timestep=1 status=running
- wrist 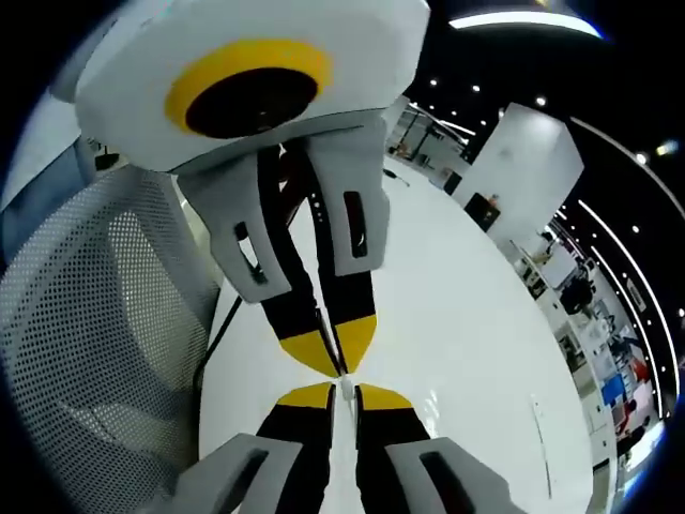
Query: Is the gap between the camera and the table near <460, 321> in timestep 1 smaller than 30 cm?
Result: no
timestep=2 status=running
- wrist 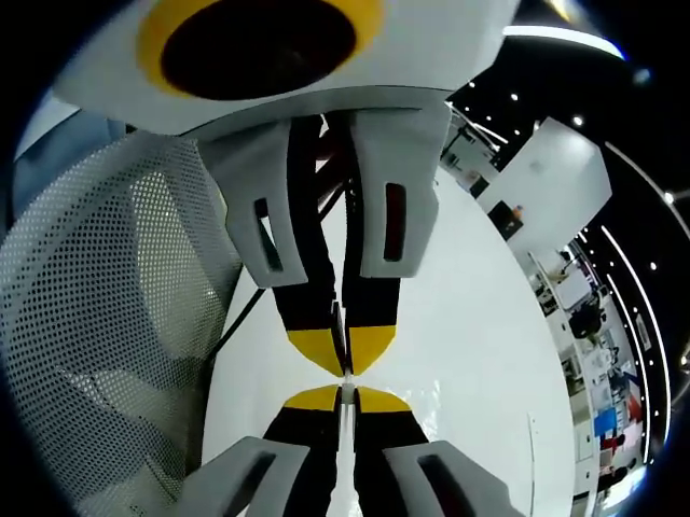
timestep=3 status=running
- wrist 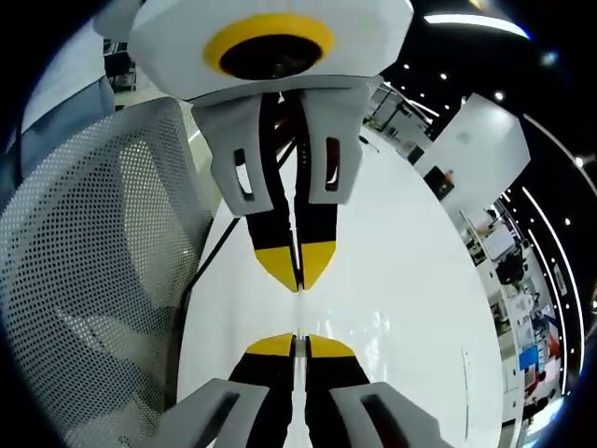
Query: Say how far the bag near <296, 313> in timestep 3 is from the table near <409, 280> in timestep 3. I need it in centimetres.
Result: 27.8
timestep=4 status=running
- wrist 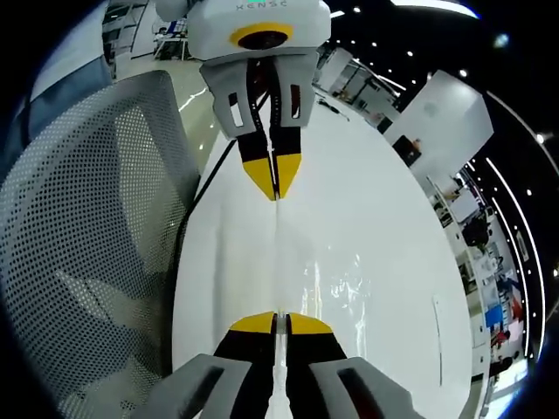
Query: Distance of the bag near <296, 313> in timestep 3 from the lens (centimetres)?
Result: 21.6
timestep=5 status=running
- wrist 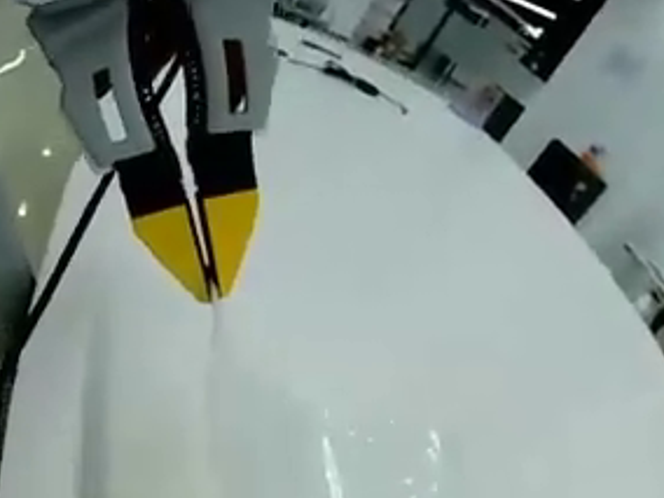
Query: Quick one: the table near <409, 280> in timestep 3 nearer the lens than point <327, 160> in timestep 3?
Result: no
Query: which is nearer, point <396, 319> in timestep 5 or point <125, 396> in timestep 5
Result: point <125, 396> in timestep 5
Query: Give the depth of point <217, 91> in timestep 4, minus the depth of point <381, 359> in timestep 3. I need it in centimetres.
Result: -10.9
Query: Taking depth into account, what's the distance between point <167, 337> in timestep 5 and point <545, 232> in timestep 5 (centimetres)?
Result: 95.1
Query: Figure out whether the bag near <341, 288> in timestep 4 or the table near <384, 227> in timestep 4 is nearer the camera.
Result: bag
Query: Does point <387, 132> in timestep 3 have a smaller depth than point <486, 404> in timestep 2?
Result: no
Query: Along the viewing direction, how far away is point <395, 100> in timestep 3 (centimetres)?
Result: 384.7
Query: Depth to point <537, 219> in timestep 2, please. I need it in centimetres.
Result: 175.1
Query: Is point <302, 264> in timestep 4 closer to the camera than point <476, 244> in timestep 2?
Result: yes
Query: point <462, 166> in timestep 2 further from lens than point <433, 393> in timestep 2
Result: yes
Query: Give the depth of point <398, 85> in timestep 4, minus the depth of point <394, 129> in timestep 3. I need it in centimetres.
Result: -135.8
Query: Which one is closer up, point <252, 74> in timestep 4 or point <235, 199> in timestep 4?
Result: point <252, 74> in timestep 4
